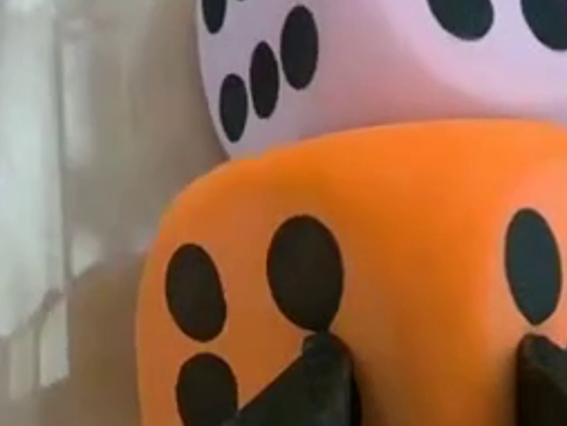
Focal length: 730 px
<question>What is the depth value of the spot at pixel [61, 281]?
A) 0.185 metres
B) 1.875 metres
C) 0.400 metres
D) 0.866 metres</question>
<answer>A</answer>
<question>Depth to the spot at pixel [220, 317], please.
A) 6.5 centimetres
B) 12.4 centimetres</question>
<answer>B</answer>
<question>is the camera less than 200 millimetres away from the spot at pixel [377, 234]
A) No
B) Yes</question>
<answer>B</answer>
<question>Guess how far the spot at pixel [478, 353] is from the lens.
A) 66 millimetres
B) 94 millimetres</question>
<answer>B</answer>
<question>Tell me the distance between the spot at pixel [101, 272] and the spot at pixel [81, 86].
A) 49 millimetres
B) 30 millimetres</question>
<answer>A</answer>
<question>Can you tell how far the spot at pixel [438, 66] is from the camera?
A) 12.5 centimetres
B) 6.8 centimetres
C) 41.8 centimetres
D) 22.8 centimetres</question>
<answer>A</answer>
